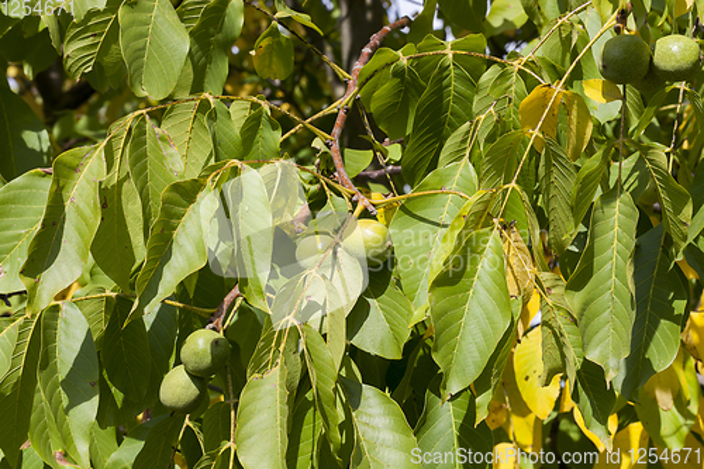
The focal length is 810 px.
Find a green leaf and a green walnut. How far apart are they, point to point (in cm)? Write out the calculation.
Green leaf: pixel (607, 282), depth ≈ 64.6 cm
Green walnut: pixel (625, 59), depth ≈ 63.1 cm
Difference across the image ≈ 17.5 cm
Depth difference = 64.6 − 63.1 = 1.5 cm
Distance = √(difference across the image² + depth difference²) = √(17.5² + 1.5²) = 17.6 cm
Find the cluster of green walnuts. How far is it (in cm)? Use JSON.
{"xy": [195, 371], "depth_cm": 71.4}
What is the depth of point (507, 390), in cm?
84.2
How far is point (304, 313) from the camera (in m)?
0.662
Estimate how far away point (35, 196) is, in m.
0.691
